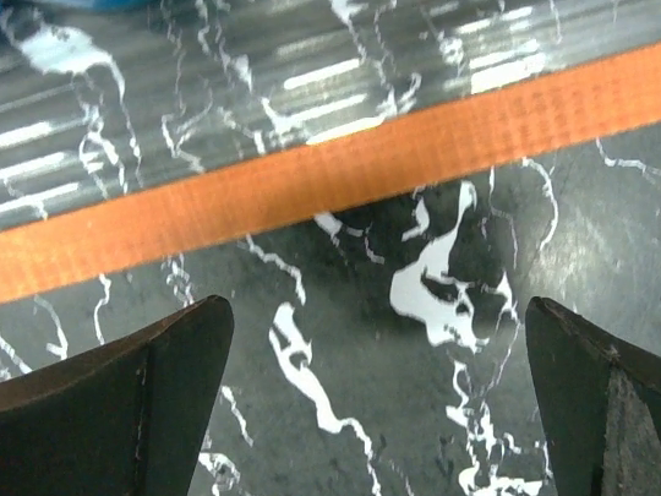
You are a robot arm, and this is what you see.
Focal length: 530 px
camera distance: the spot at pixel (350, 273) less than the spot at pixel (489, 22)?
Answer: No
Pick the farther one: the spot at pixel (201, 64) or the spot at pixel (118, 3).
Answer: It's the spot at pixel (201, 64).
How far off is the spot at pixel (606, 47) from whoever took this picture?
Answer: I'd estimate 14.5 centimetres.
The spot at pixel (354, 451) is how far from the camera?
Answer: 19.9 centimetres, roughly.
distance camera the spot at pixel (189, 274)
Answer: The depth is 18.9 centimetres.
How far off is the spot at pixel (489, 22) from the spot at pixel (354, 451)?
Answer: I'd say 15.5 centimetres.
